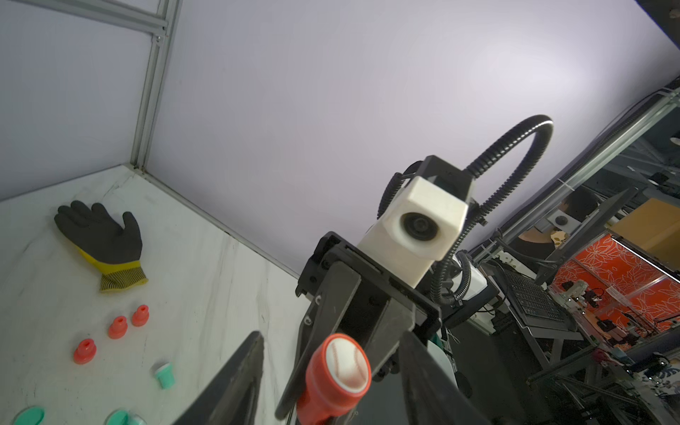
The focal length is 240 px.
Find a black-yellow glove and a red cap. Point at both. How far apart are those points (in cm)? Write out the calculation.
Black-yellow glove: pixel (109, 247), depth ≈ 51.7 cm
Red cap: pixel (338, 369), depth ≈ 10.3 cm
Offset across the image ≈ 49.0 cm
Depth offset = 51.7 − 10.3 = 41.4 cm
Total distance = √(offset across the image² + depth offset²) = √(49.0² + 41.4²) = 64.1 cm
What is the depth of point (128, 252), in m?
0.530
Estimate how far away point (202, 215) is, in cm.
77.5
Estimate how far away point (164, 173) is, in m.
0.785
